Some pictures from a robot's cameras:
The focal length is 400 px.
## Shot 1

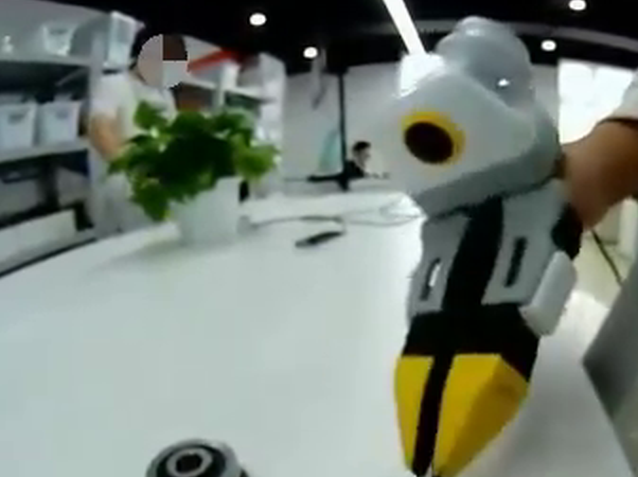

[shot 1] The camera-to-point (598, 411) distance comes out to 16 centimeters.
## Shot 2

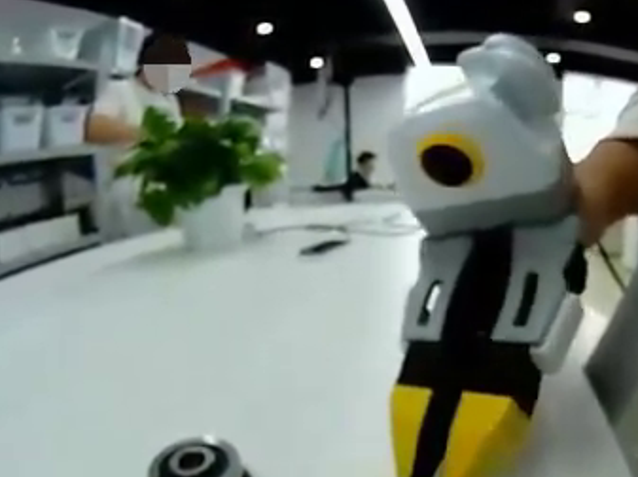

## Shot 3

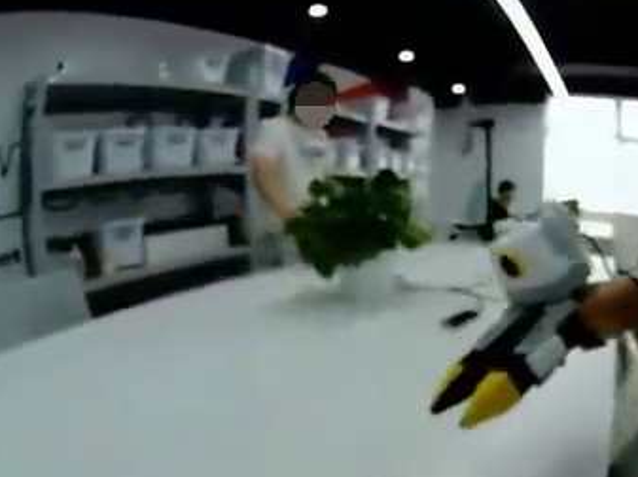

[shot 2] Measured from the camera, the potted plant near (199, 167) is 76 centimeters away.
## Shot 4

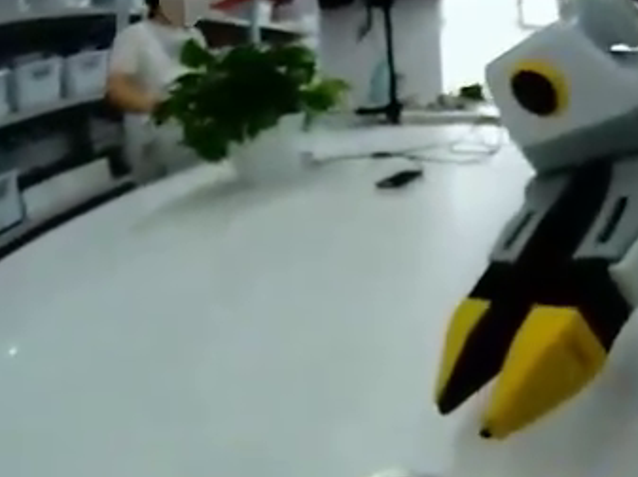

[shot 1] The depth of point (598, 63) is 405 centimeters.
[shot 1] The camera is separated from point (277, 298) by 41 centimeters.
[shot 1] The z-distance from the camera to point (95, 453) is 17 centimeters.
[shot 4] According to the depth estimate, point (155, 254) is 47 centimeters from the camera.
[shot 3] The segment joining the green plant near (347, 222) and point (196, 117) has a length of 234 centimeters.
